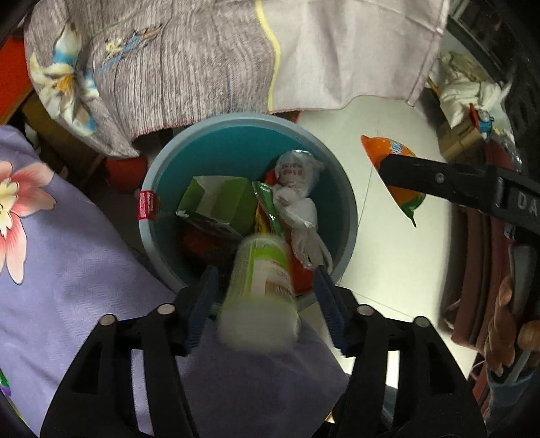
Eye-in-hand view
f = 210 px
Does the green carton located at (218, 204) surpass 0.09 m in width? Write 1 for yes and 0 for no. 0
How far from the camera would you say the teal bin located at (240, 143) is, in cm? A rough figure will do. 26 cm
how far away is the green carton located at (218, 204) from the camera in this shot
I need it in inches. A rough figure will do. 9 in
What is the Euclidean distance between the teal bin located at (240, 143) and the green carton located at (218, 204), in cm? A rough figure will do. 9 cm
